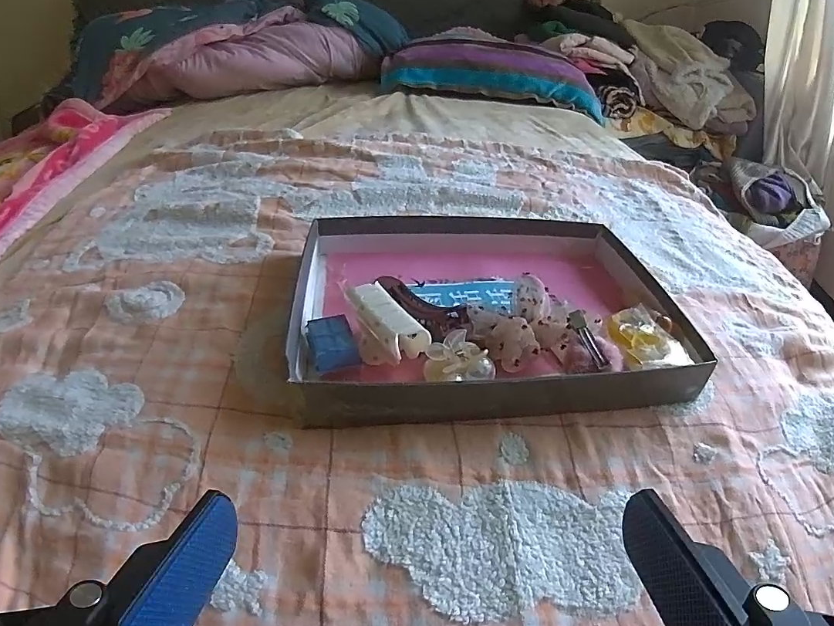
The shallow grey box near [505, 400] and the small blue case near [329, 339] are 0.123m apart.
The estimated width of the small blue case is 0.031m.
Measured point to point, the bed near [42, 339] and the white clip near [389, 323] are 0.324m apart.
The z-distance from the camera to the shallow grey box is 0.291m.
